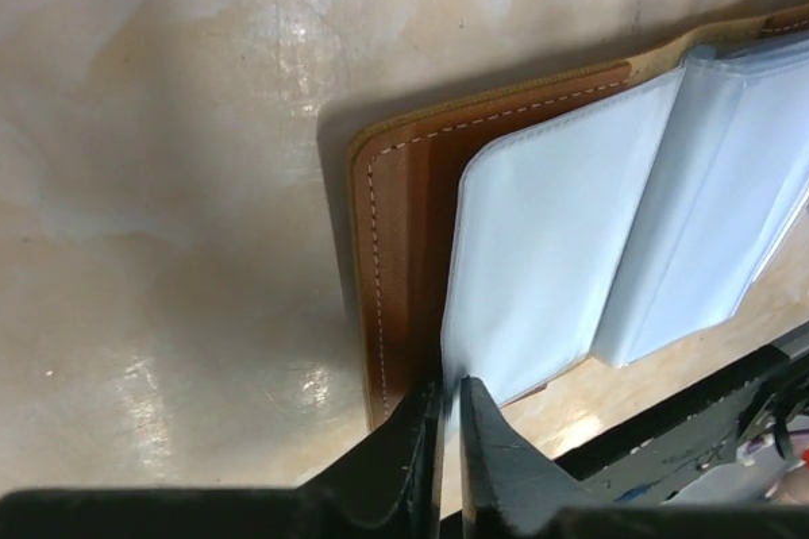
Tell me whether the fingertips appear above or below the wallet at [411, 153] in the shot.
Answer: Below
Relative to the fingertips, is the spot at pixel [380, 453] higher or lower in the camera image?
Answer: Lower
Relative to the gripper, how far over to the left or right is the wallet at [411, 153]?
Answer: Left by 0.6 cm
